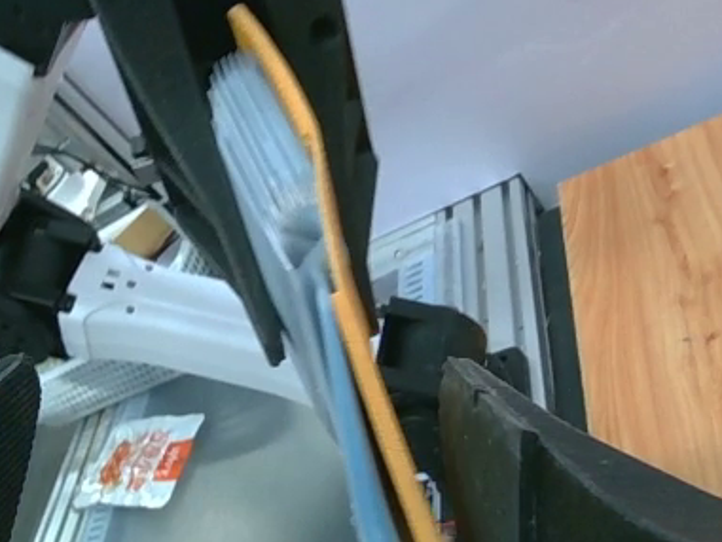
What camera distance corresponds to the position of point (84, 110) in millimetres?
744

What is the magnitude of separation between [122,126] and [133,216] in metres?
0.15

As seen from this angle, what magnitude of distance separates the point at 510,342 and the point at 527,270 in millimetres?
76

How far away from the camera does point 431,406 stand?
47.0 cm

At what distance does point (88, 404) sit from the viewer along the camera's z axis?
3.049 ft

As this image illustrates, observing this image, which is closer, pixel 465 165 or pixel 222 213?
pixel 222 213

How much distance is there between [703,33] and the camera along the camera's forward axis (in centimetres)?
67.4

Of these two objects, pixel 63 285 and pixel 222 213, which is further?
pixel 63 285

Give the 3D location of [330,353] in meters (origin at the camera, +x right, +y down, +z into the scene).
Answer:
(-0.007, 0.017, 0.166)

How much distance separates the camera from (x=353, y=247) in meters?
0.23

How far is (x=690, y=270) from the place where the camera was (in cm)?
60.1

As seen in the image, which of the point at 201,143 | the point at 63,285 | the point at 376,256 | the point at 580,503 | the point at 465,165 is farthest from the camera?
the point at 376,256

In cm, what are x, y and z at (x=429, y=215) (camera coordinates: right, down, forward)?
(6.6, -5.6, 82.8)

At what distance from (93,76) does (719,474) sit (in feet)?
1.94

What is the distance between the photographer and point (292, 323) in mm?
196

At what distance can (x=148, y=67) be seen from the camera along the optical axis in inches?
8.33

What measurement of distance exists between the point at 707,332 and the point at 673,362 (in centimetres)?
2.9

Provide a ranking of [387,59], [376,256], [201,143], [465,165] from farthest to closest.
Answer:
1. [376,256]
2. [465,165]
3. [387,59]
4. [201,143]

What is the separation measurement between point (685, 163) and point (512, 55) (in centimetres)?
16.3

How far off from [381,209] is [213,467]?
0.990 feet

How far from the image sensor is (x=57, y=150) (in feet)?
2.46

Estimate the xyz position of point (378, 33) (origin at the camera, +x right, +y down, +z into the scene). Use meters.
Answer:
(0.013, -0.201, 0.694)

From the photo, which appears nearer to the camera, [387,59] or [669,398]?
[669,398]
